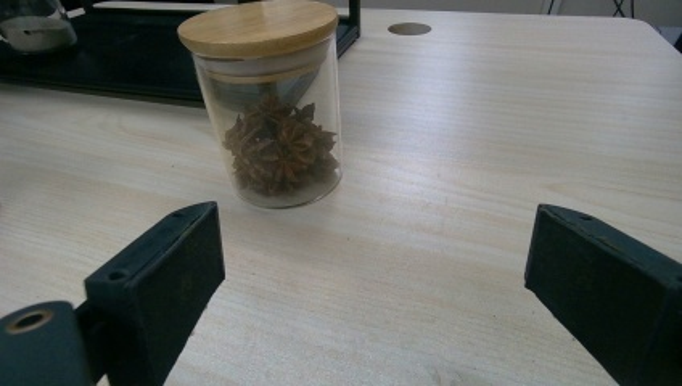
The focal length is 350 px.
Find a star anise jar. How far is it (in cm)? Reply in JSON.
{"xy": [261, 44], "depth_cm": 12.7}
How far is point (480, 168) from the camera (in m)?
0.20
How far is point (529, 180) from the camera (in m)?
0.19
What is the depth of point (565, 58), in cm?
31.5
